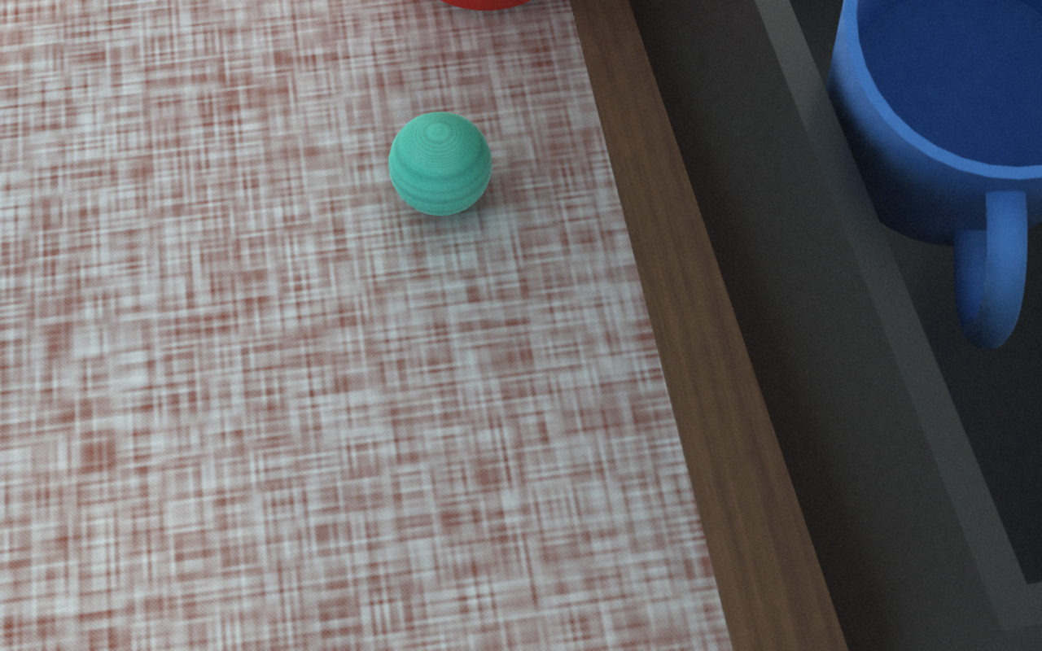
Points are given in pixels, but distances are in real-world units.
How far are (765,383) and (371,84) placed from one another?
185 mm

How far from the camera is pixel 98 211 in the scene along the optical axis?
578mm

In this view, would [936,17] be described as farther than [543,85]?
No

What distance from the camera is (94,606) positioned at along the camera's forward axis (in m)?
0.500

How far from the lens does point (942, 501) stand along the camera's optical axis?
1.273 feet

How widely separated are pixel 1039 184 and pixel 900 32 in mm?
121

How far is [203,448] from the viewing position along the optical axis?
20.80 inches

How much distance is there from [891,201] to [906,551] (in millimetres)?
113

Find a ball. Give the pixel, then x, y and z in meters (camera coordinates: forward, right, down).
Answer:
(440, 163), at (0.549, -0.026, -0.052)

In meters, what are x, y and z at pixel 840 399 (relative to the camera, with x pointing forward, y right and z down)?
(0.453, 0.085, 0.020)

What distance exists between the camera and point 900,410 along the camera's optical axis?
40.5 cm

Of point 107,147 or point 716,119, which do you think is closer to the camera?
point 716,119

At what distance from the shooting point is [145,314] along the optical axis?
21.85 inches

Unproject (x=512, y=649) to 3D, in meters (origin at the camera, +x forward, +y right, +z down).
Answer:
(0.492, -0.002, 0.094)

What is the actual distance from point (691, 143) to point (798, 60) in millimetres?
118

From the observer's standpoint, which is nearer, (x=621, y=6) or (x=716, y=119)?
(x=716, y=119)

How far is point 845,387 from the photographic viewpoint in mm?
446

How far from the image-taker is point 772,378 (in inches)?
20.47
